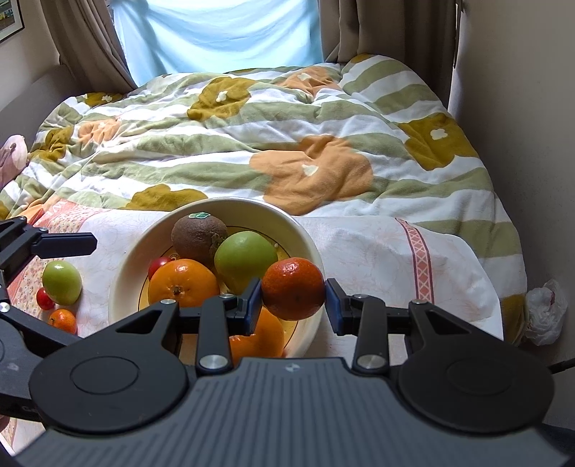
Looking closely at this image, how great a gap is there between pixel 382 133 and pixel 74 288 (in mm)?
686

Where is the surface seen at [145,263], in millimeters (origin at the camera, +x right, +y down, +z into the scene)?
(-151, 44, 248)

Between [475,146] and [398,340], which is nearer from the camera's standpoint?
[398,340]

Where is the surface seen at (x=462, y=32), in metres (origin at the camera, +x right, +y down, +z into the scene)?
(0.714, -0.783, 0.729)

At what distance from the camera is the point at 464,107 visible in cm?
89.3

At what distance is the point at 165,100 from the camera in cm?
95.7

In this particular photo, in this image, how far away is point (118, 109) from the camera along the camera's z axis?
1.009 metres

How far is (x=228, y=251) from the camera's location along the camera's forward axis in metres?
0.206

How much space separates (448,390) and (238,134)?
29.92 inches

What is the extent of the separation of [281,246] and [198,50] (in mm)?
1418

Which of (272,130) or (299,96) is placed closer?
(272,130)

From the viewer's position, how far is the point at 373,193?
1.789 feet

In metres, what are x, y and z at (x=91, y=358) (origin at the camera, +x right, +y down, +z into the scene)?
(-0.050, 0.035, 0.047)

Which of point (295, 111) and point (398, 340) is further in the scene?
point (295, 111)

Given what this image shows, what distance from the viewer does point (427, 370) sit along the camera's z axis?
1.94 inches

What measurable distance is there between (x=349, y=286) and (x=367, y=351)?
175 millimetres

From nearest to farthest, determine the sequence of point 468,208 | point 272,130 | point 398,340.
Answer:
point 398,340 → point 468,208 → point 272,130

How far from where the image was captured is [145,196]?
62.7cm

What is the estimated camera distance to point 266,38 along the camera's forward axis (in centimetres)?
113.0

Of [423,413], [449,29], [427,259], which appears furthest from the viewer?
[449,29]

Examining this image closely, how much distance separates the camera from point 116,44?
1024 millimetres

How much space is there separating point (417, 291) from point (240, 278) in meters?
0.154

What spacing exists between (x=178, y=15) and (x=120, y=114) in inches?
25.87
